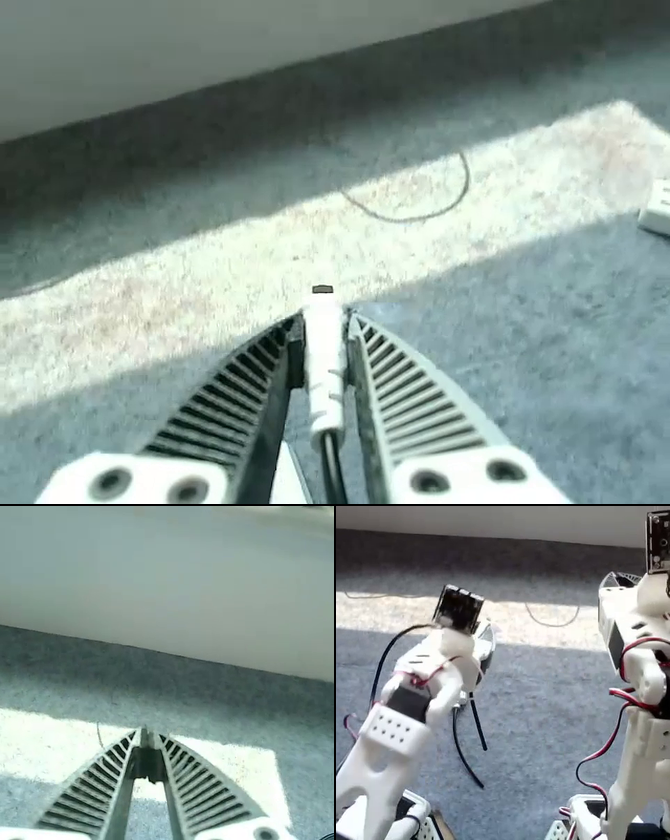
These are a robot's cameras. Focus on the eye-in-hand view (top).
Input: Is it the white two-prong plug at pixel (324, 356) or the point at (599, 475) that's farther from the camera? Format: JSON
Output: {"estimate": "point at (599, 475)"}
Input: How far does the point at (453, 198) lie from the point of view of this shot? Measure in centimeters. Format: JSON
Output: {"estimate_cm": 36.6}
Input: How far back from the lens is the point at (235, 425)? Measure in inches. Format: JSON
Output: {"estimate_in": 3.6}
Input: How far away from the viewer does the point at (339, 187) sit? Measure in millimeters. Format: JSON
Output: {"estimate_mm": 379}
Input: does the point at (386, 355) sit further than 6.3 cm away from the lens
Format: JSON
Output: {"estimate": true}
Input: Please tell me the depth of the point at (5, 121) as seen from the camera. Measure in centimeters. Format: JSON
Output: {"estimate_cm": 34.3}
